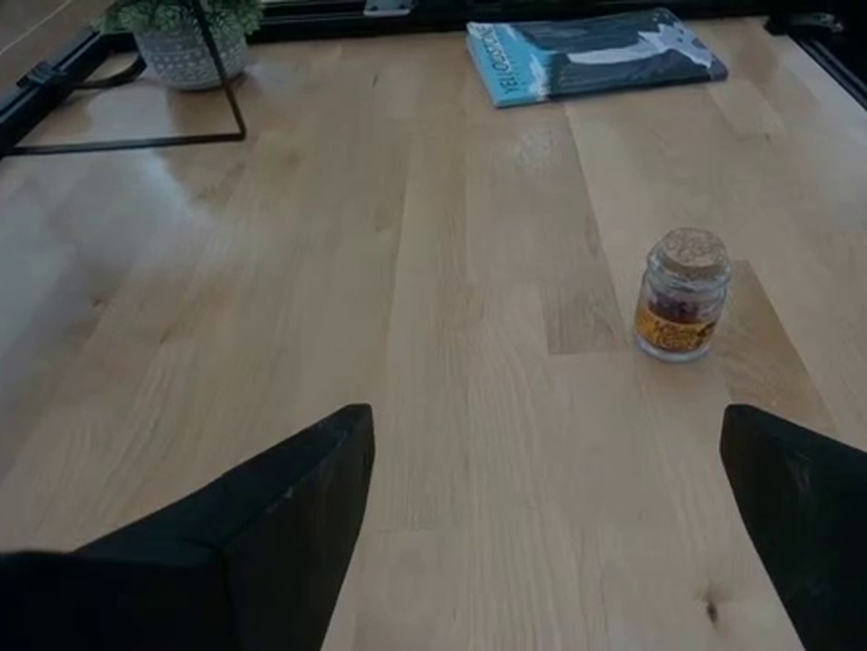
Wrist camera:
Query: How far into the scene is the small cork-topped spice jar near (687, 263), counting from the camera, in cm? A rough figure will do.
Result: The camera is 26 cm from the small cork-topped spice jar near (687, 263).
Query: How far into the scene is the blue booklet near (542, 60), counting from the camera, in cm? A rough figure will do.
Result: The camera is 54 cm from the blue booklet near (542, 60).
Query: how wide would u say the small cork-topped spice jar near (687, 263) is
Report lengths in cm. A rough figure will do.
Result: Maybe 4 cm.
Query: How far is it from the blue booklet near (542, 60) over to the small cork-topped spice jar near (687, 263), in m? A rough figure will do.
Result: ~0.36 m
